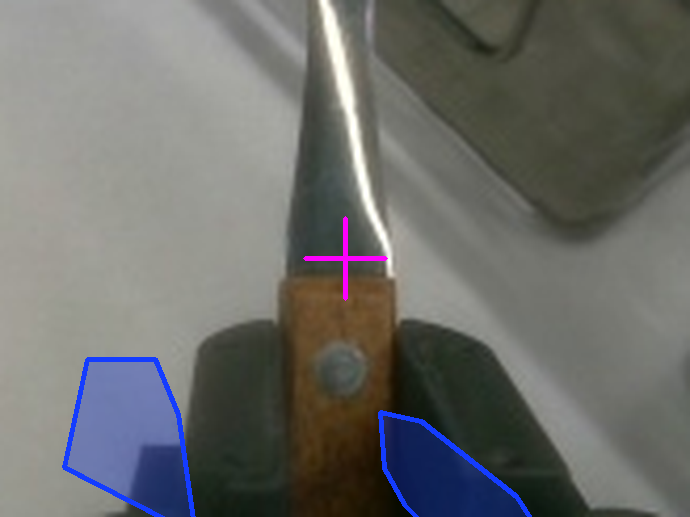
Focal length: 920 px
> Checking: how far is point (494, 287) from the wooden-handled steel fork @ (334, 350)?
12.2 centimeters
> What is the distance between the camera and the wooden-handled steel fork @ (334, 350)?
8.6 centimeters
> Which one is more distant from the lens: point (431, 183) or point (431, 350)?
point (431, 183)
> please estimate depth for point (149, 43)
22.2 centimeters
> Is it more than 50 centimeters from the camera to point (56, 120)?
no
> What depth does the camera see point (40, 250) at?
19.8 centimeters
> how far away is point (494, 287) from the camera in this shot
20.4 centimeters
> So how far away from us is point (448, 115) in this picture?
21.3 centimeters
